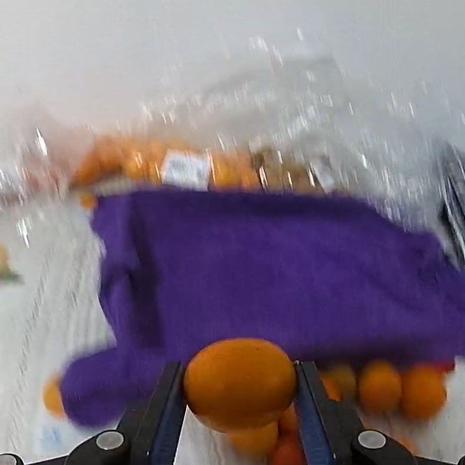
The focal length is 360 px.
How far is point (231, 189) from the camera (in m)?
0.37
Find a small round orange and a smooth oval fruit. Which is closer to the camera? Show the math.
Small round orange: at (380, 382), depth ≈ 22.5 cm
Smooth oval fruit: at (239, 382), depth ≈ 10.4 cm
Depths: 10.4 < 22.5
Answer: smooth oval fruit
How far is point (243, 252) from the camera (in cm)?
34.4
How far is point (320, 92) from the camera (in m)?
0.43
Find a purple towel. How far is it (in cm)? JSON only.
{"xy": [321, 278], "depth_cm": 33.2}
